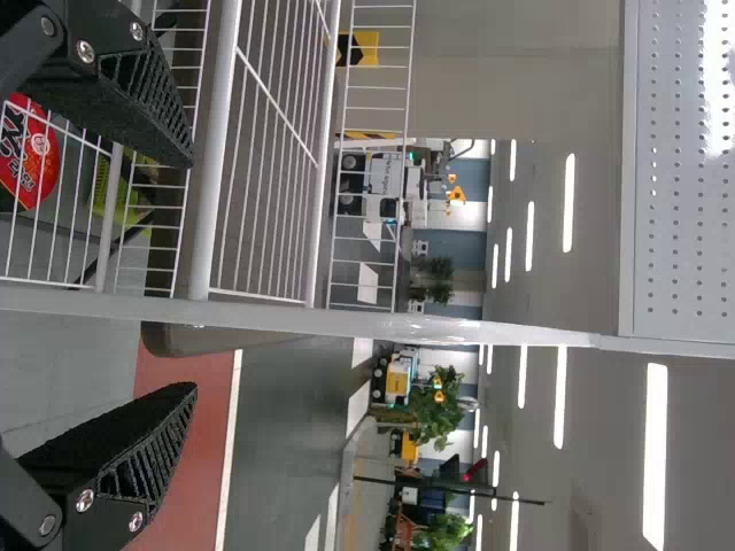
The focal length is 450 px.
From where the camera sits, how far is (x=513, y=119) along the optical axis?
2.07m

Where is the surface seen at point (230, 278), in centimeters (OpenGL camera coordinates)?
(-10.7, -0.4, -34.1)

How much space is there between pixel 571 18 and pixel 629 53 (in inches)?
49.84

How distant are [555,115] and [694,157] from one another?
1663 millimetres

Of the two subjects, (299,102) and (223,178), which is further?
(299,102)

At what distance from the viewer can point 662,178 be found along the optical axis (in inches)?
19.48

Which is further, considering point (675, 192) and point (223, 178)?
point (675, 192)

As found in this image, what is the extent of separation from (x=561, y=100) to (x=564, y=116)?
0.497 ft

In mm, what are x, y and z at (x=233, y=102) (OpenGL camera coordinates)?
(-97, 120, -316)

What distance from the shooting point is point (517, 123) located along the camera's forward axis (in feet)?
6.86

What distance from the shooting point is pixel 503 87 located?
1794 millimetres

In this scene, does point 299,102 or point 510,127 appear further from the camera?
point 510,127

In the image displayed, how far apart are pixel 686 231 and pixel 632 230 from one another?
0.187 feet

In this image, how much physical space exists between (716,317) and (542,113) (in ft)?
5.63

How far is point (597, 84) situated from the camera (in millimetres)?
1720

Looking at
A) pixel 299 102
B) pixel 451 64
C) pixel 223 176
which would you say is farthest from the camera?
pixel 451 64

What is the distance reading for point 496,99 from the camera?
6.203 ft

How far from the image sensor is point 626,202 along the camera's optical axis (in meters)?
0.49

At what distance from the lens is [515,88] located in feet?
5.90

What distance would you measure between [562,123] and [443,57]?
75.0 cm

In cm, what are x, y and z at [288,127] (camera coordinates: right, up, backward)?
(-8.0, 13.9, -43.3)

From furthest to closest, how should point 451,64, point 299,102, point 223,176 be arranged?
point 451,64 → point 299,102 → point 223,176

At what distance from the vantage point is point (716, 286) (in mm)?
479
